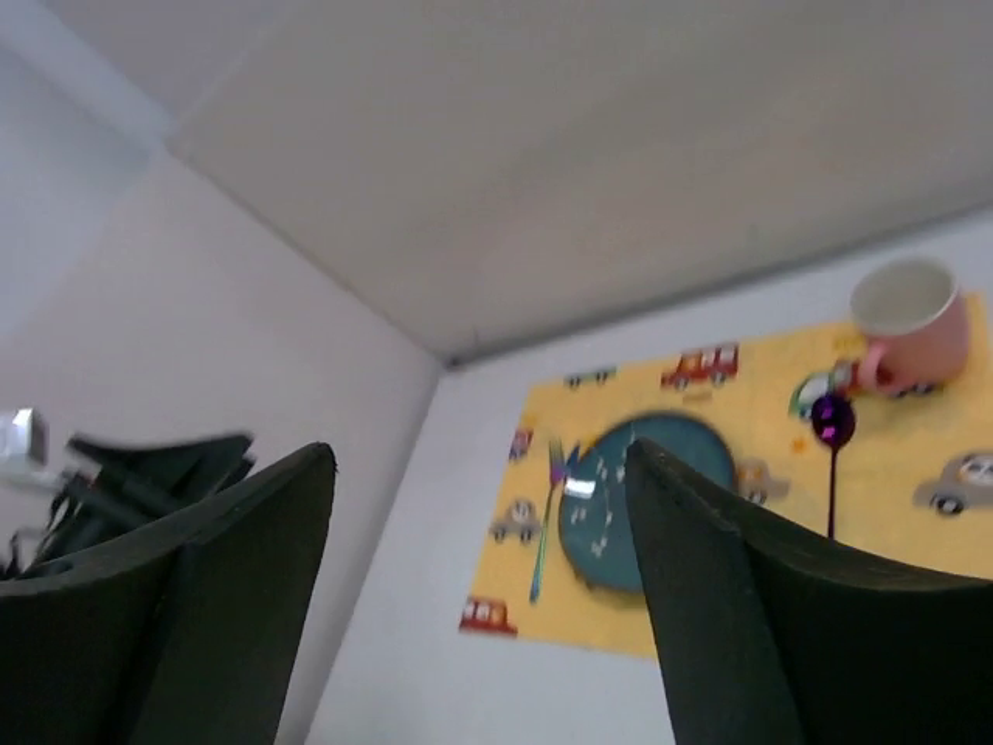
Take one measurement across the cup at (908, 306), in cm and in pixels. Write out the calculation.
True span ≈ 10.8 cm
Opposite edges: (904, 260), (915, 384)
Span in pixels = √((915 - 904)² + (384 - 260)²) = 124 px
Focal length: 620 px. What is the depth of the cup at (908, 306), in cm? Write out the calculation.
Depth = focal length · true span / span in pixels = 620 · 10.8 / 124 = 54.0 cm
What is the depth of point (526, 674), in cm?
66.0
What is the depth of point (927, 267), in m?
0.510
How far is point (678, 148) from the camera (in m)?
0.678
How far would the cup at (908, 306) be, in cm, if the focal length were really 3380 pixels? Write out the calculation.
Depth = focal length · true span / span in pixels = 3380 · 10.8 / 124 = 294.4 cm
